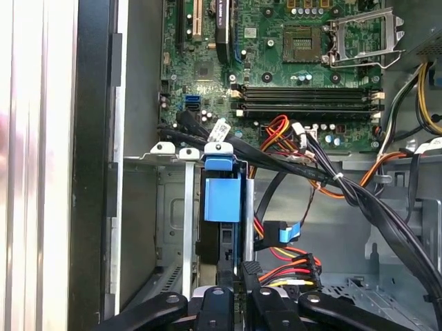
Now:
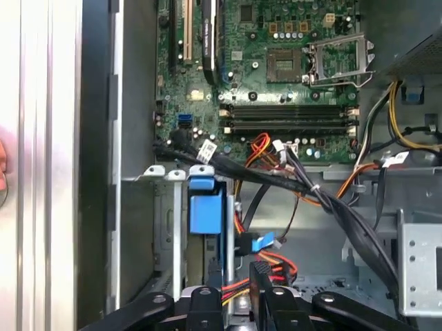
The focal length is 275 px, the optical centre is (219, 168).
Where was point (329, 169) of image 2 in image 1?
[348, 158]
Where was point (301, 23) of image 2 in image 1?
out of view
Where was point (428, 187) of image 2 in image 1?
out of view
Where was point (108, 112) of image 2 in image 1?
[110, 75]
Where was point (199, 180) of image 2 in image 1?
[215, 159]
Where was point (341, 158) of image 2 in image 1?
[362, 147]
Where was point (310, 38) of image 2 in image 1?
[331, 15]
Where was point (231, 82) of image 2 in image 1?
[244, 61]
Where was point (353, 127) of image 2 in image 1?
[378, 112]
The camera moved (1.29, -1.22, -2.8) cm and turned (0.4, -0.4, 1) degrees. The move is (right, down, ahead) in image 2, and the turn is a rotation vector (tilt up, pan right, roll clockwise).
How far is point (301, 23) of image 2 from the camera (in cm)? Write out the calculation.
Same point in image 1: out of view, so can't triangulate
Depth ≈ 32.5 cm
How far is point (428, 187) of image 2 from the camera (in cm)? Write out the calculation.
Same point in image 1: out of view, so can't triangulate
Depth ≈ 20.3 cm
